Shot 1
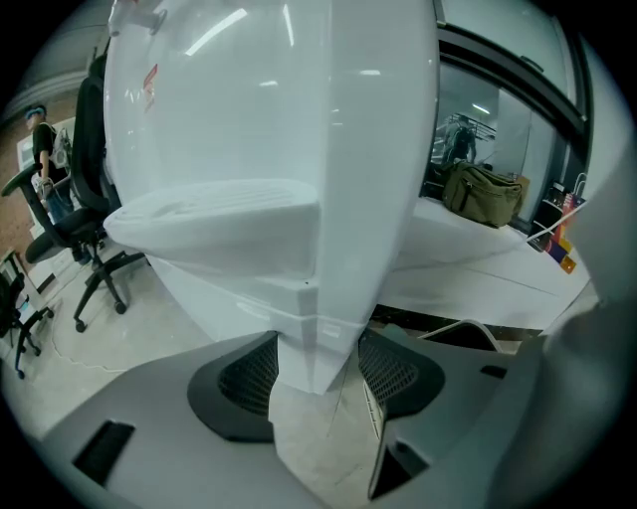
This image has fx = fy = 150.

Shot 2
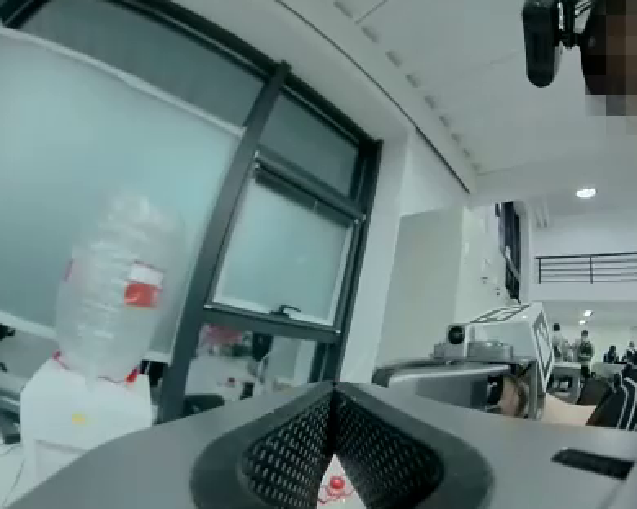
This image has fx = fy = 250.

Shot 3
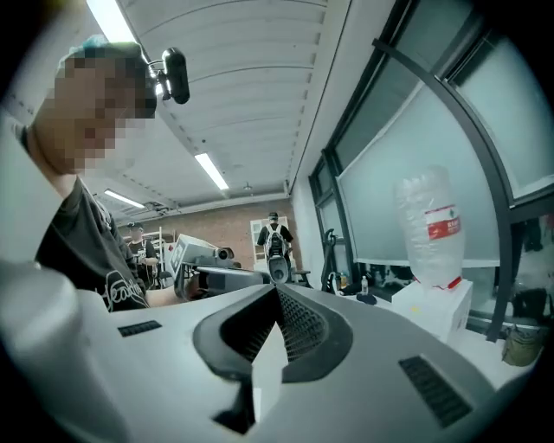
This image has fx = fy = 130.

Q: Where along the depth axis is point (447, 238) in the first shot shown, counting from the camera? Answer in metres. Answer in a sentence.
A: The camera is 0.282m from point (447, 238) in the first shot shown.
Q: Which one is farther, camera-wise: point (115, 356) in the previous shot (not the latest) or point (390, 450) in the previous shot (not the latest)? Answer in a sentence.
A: That's point (115, 356) in the previous shot (not the latest).
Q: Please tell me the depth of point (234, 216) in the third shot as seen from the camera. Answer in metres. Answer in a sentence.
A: It's about 3.762m away.
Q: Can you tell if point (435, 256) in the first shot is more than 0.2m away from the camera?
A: yes
